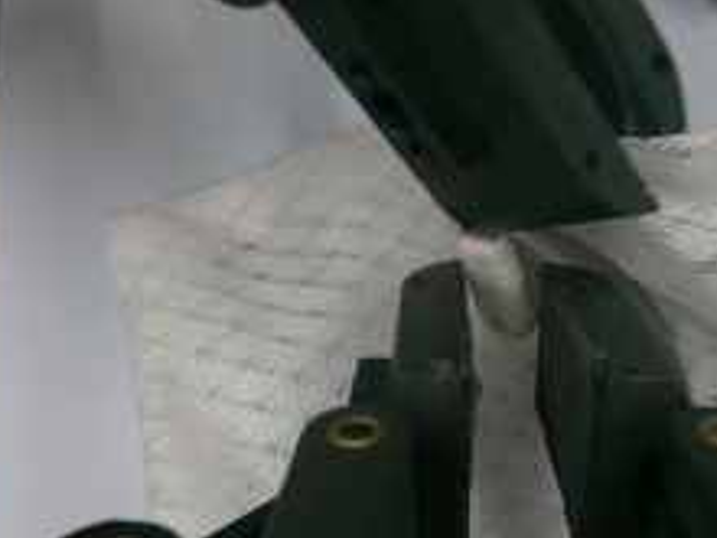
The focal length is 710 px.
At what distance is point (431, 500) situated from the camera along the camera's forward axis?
6.2 centimetres

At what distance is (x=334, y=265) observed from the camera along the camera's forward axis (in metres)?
0.132

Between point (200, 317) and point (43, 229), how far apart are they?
0.134ft

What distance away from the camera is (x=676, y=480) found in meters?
0.050

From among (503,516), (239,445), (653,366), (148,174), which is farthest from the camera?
(148,174)

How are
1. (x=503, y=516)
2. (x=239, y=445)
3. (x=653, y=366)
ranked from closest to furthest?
1. (x=653, y=366)
2. (x=503, y=516)
3. (x=239, y=445)

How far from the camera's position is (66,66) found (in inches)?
6.49

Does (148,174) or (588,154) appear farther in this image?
(148,174)

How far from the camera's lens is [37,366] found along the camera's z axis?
0.460ft

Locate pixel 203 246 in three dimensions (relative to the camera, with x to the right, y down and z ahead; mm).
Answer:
(-29, -4, 140)

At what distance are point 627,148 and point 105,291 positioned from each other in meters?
0.104

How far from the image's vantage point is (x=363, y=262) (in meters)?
0.130

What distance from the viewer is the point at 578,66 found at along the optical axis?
0.074 metres

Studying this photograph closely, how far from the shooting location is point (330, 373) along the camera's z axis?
125mm

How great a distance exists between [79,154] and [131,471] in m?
0.067

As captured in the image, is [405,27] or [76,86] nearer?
[405,27]

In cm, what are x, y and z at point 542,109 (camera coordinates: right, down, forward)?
(1.7, -1.5, 6.4)

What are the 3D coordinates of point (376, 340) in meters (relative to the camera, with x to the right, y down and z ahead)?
(0.004, 0.012, 0.123)

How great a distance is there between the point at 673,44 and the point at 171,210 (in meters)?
0.103

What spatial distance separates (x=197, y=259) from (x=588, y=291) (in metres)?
0.086

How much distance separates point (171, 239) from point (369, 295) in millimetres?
42

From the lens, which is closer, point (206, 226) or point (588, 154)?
point (588, 154)

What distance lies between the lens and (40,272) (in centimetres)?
14.7
